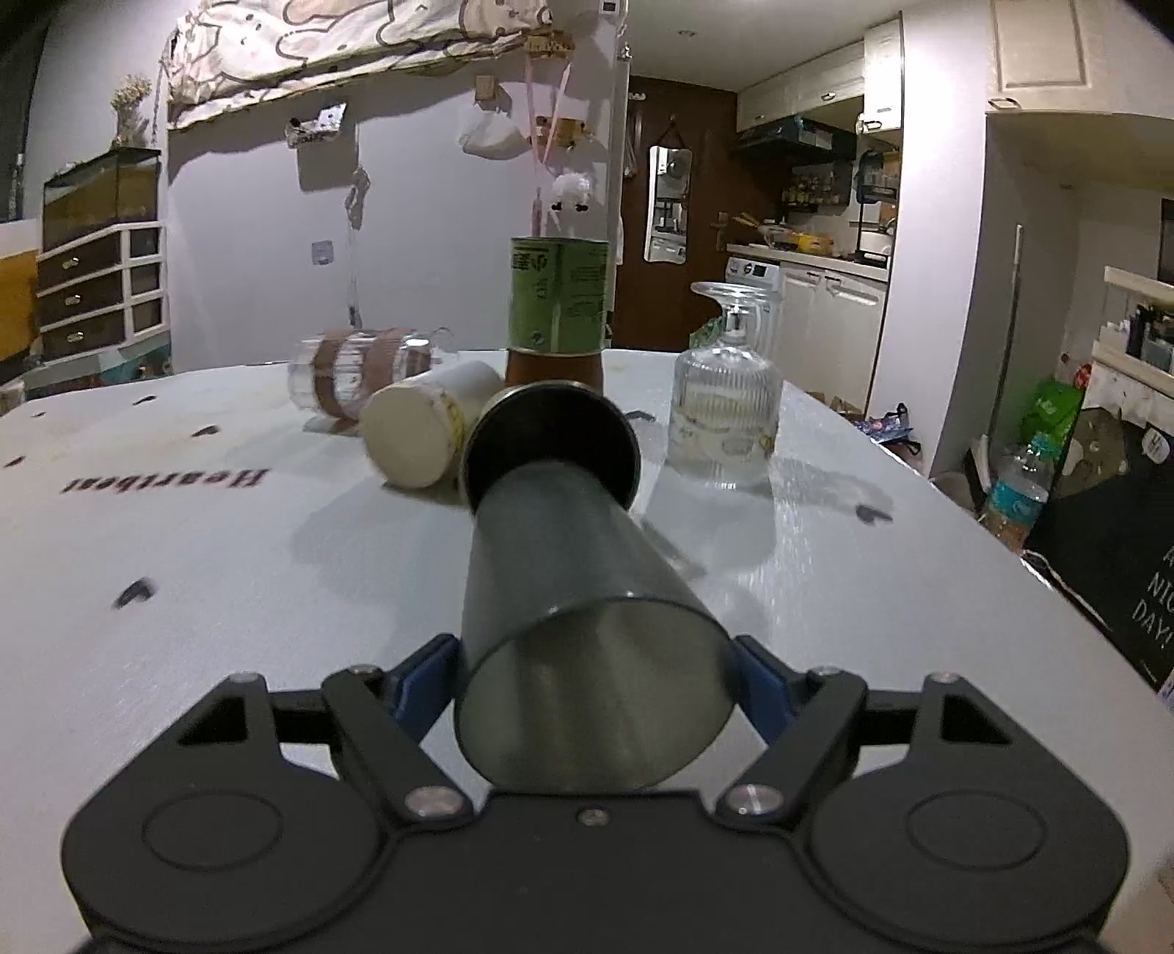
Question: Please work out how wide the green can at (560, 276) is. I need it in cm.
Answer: Close to 6 centimetres.

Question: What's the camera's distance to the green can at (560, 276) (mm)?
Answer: It's 342 millimetres away.

